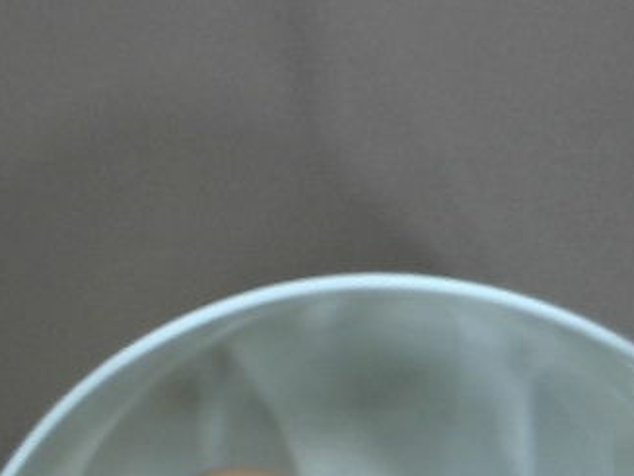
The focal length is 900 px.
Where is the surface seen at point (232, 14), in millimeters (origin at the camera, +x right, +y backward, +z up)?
(-16, -165, 42)

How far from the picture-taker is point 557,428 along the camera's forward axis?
0.541 feet

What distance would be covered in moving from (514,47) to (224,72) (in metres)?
0.06

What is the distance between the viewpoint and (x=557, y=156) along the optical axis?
0.18m

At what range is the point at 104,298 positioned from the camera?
0.16 metres

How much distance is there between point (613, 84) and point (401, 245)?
5.3 centimetres

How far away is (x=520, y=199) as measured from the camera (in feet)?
0.58

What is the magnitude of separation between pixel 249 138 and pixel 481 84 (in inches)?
1.82

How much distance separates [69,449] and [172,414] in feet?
0.07

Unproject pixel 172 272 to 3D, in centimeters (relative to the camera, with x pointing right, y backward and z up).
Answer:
(-2.7, -16.6, -0.6)

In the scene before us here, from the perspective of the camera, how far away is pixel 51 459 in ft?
0.45

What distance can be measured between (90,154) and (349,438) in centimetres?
7.0

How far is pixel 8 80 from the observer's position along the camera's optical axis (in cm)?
15.9

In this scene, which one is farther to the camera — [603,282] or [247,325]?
[603,282]

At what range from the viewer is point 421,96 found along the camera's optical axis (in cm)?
17.3

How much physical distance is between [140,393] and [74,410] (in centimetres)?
1.5

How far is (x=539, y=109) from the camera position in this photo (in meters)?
0.18

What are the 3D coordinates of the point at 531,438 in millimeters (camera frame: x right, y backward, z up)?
(38, -167, -35)

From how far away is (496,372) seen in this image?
165mm

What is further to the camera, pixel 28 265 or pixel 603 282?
pixel 603 282
